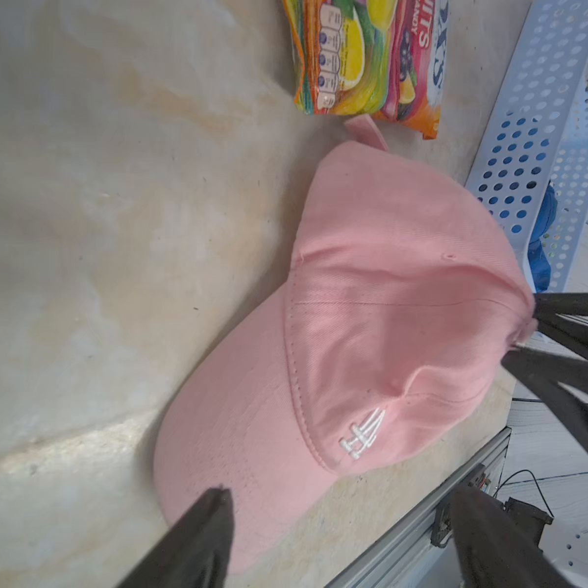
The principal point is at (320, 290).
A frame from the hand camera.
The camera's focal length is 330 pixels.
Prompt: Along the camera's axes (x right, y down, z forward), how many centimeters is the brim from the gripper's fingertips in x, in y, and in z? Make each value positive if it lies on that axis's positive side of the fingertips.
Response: -5.2, 1.2, 7.3

